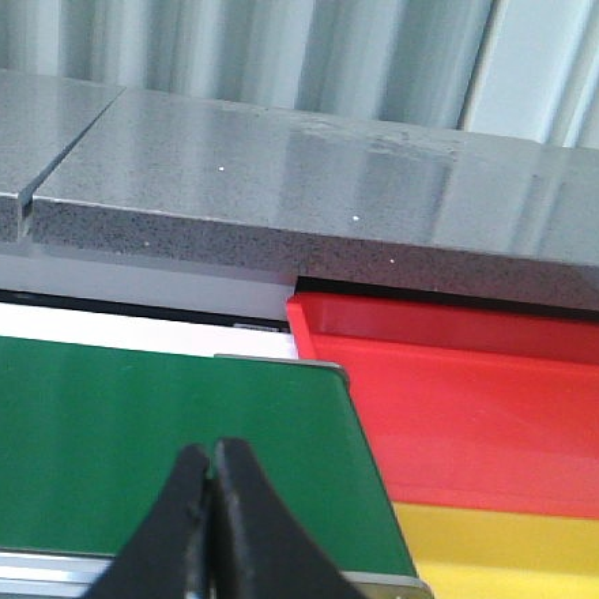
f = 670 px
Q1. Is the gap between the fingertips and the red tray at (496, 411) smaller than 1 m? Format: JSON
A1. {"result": true}

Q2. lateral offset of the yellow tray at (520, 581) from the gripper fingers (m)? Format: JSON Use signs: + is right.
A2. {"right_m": 0.154}

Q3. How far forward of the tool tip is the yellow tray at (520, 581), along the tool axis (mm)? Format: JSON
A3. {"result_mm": 178}

